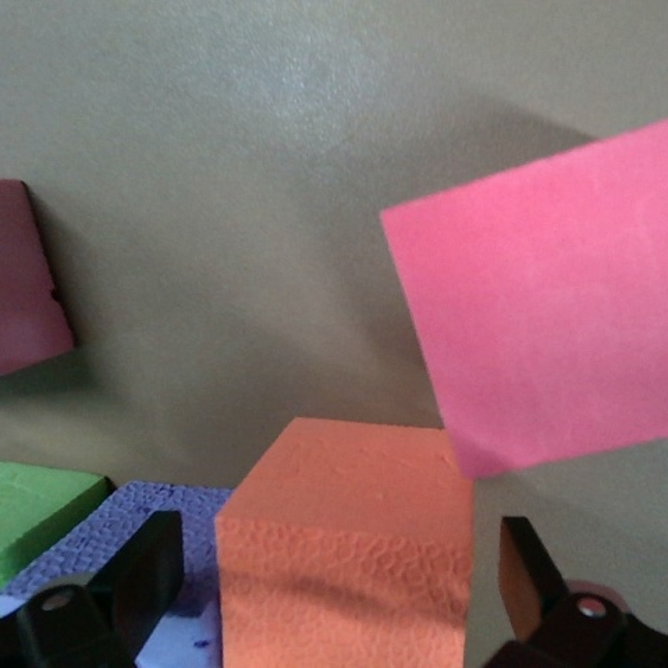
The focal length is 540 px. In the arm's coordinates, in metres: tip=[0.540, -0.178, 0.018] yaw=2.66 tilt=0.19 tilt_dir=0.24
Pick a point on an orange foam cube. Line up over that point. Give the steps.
Orange foam cube: at (343, 557)
Going straight down, the gripper lands at: (342, 543)
Offset right in the picture ≈ 0.009 m
Offset up in the picture ≈ 0.023 m, ignoring height (the point only appears below the landing spot because of the viewpoint)
Picture right, in the arm's axes = (cos(yaw), sin(yaw)) = (cos(2.66), sin(2.66)) = (-0.886, 0.463)
Picture up, in the arm's axes = (-sin(yaw), cos(yaw)) = (-0.463, -0.886)
Move = offset right × picture right + offset up × picture up = 0.009 × (-0.886, 0.463) + 0.023 × (-0.463, -0.886) = (-0.019, -0.016) m
Goal = tip + move = (0.540, -0.178) + (-0.019, -0.016) = (0.521, -0.194) m
Length of the move = √((-0.019)² + (-0.016)²) = 0.025 m
Lined up to begin with (within 0.02 m)? 0.025 ≥ 0.02, so no
